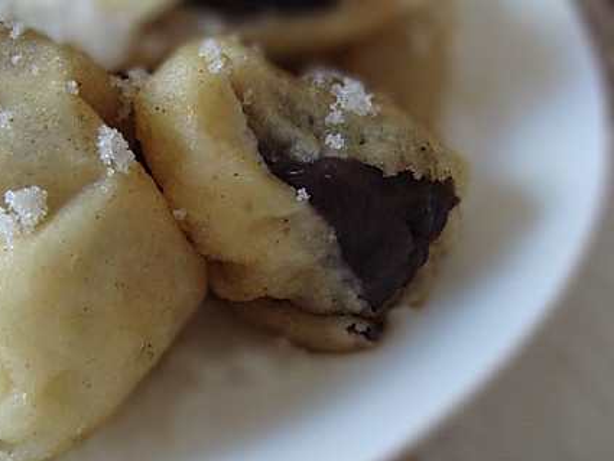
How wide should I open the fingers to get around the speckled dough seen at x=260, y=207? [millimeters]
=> 29
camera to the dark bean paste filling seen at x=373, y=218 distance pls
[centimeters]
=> 15
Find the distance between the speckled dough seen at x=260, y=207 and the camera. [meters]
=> 0.15
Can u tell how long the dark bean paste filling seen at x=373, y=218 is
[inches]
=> 1
